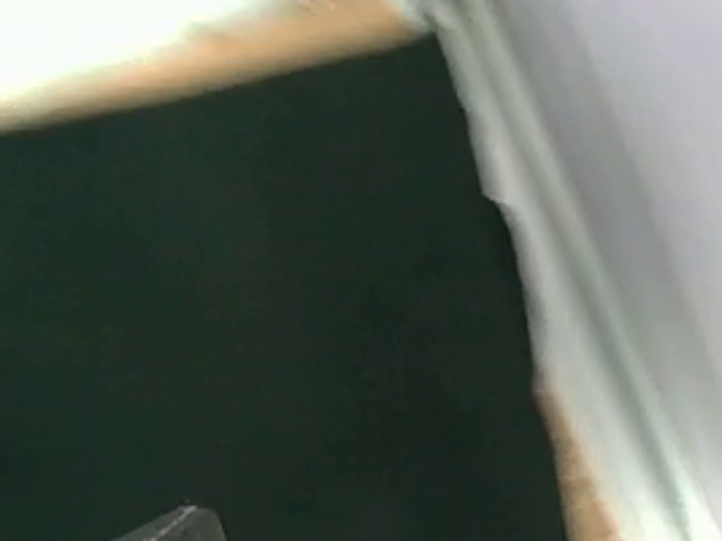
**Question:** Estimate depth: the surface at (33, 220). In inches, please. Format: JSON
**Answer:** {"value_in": 15.3}

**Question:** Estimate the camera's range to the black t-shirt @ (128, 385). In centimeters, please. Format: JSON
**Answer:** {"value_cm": 37.3}

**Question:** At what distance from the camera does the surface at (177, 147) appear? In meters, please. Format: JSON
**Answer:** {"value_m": 0.395}

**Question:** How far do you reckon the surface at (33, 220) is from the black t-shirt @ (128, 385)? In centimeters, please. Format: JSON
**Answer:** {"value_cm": 6.6}

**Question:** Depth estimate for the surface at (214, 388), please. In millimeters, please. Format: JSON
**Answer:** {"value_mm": 372}

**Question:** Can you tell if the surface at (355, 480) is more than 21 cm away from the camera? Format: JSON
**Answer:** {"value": true}

